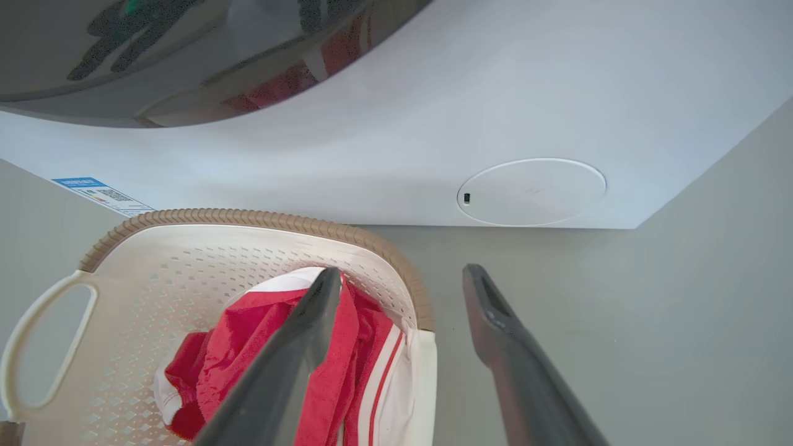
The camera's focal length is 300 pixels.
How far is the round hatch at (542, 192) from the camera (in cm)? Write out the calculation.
Physical span ≈ 9.7 cm
Edges: (458, 192), (604, 192)
Span in the image = 604 − 458 = 146 px
Distance from the camera = focal length × physical span ÷ span in the image = 300 × 9.7 ÷ 146 = 19.9 cm
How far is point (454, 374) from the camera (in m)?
0.265
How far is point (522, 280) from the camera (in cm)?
28.7
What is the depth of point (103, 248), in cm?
21.4
